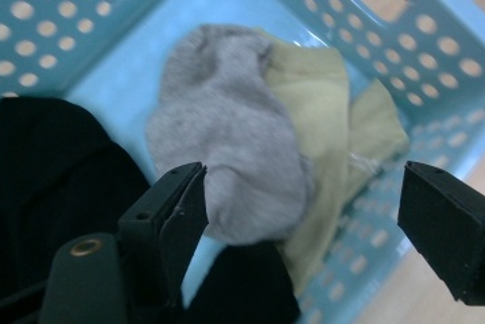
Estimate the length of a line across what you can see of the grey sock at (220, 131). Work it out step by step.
Actual span ~ 12.9 cm
Opposite edges: (190, 36), (256, 241)
Apparent span = sqrt((256 - 190)**2 + (241 - 36)**2) = 215 px
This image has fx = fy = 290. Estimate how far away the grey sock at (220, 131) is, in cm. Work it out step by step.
Depth = focal length * actual span / apparent span = 290 * 12.9 / 215 = 17.4 cm
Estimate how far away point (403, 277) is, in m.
0.202
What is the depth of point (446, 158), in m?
0.132
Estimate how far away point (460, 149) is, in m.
0.129
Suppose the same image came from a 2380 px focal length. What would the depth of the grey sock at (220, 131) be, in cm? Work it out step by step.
Depth = focal length * actual span / apparent span = 2380 * 12.9 / 215 = 142.8 cm
